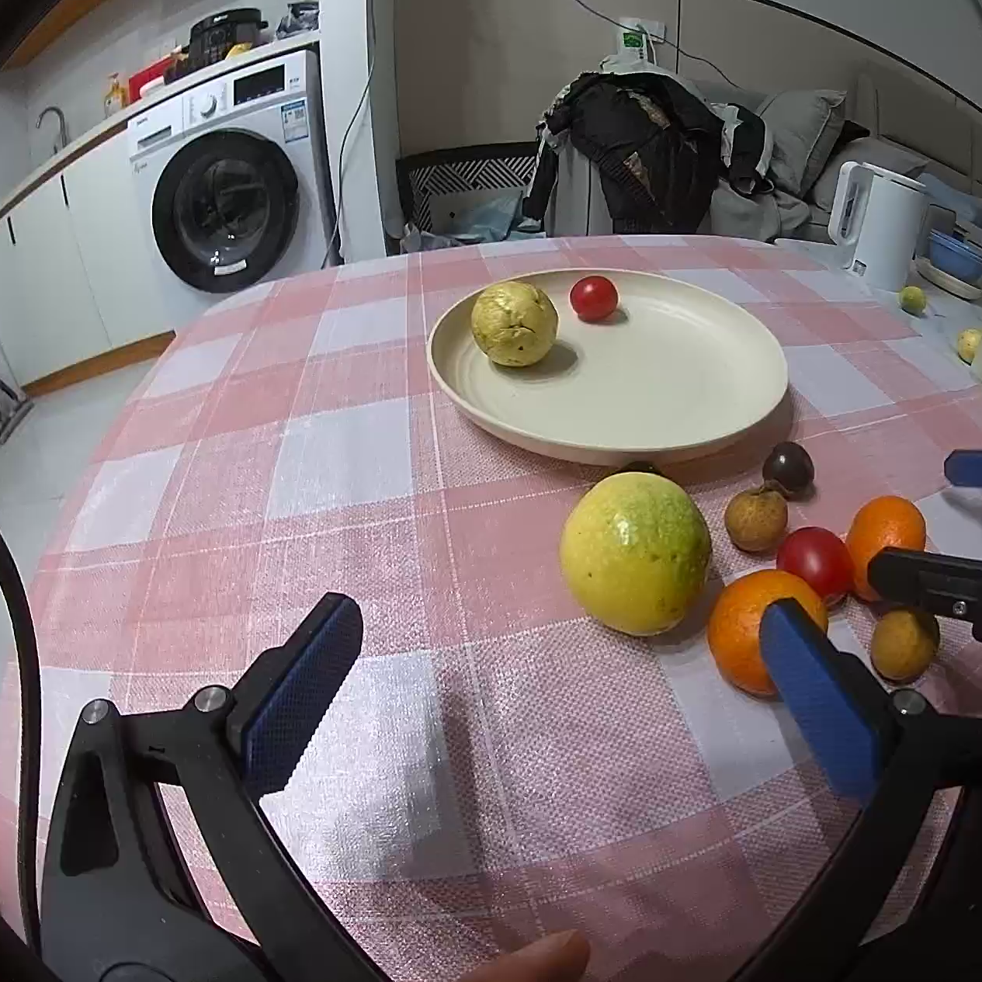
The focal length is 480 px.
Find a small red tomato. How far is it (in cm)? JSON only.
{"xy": [595, 297], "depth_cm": 29.4}
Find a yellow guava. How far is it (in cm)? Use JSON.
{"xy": [514, 324], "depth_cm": 23.7}
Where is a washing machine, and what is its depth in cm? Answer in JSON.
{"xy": [223, 199], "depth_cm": 99.0}
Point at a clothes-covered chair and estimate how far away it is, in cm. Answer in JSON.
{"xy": [636, 167], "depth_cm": 84.9}
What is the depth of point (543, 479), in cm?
20.7
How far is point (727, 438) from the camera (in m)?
0.188
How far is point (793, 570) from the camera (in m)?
0.151
